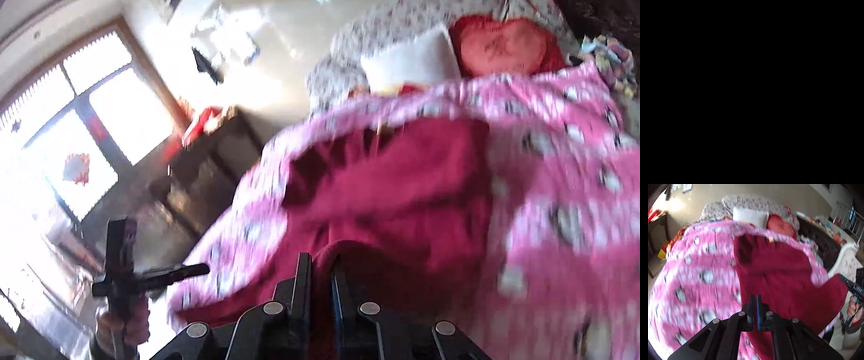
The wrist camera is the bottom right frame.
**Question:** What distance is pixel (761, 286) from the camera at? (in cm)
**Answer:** Close to 26.9 cm.

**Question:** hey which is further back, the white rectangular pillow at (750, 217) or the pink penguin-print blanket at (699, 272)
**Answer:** I'd go with the white rectangular pillow.

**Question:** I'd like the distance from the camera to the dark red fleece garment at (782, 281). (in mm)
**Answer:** 304 mm from the camera.

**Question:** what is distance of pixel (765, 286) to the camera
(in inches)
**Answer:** 10.8 in or so.

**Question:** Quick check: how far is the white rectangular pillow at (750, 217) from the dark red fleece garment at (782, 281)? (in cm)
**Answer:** About 77.1 cm, straight-line.

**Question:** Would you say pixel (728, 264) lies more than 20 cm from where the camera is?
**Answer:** yep

